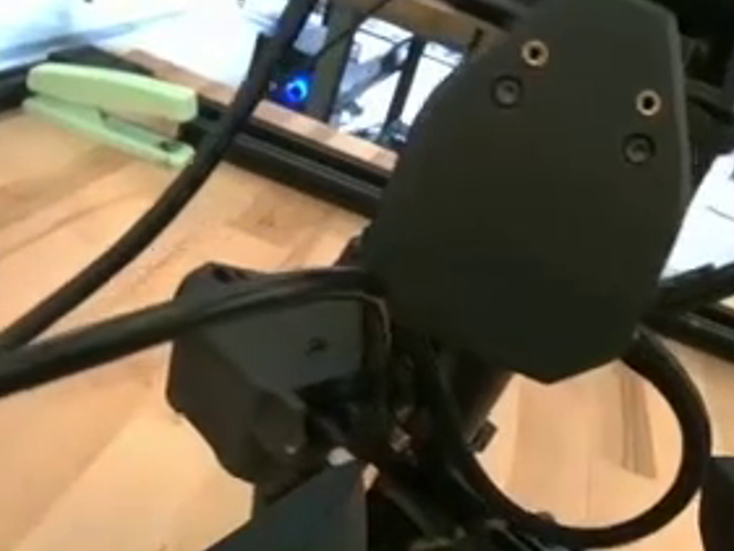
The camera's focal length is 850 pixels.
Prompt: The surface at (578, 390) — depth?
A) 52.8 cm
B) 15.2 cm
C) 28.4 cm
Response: A

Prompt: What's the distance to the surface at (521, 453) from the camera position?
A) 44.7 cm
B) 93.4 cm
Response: A

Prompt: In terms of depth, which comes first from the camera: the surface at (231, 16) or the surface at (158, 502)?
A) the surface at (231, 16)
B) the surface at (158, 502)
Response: B

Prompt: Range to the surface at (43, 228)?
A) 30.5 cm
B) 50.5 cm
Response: B

